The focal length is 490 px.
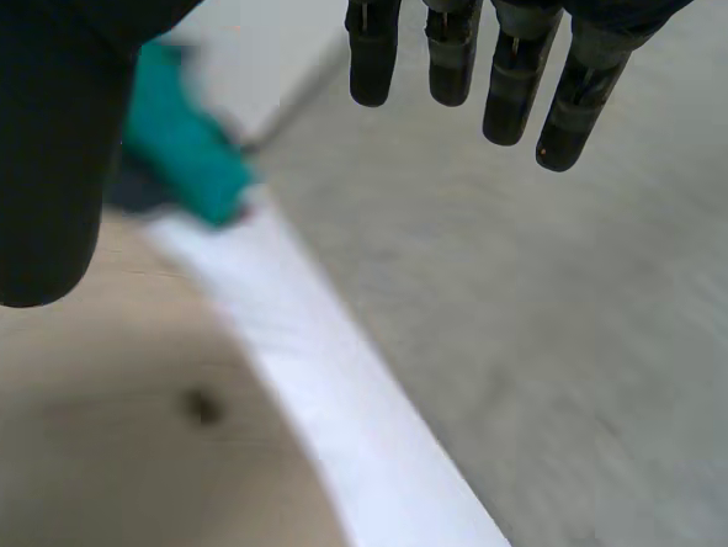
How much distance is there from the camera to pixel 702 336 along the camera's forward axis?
1.651 feet

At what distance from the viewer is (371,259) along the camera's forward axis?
725mm

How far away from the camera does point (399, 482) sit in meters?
0.44

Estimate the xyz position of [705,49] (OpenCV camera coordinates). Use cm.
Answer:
(39.7, -26.0, 57.1)

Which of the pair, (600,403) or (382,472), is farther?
(600,403)

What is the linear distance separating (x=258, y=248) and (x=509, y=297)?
0.32 meters

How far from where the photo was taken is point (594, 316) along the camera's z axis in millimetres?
558

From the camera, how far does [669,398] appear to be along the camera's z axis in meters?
0.50

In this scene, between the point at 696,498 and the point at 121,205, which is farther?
the point at 696,498

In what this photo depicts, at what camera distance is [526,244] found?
61.7cm

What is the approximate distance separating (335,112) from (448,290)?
384 millimetres

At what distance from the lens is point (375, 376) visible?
59.9 cm

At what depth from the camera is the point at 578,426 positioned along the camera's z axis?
21.17 inches

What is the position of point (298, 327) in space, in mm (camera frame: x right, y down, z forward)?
(-71, 58, 526)

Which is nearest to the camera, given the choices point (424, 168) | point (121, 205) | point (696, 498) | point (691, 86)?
point (121, 205)

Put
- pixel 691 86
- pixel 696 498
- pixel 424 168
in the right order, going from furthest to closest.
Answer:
pixel 424 168, pixel 691 86, pixel 696 498

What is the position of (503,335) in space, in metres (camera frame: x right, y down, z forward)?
(0.172, 0.077, 0.603)

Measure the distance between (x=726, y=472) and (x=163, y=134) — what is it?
0.63 m

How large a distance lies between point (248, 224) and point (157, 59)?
231 mm

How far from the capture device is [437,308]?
0.65 meters

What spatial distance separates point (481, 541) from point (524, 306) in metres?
0.27

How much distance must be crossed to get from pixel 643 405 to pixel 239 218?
0.52 metres

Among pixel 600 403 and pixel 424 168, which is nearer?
pixel 600 403
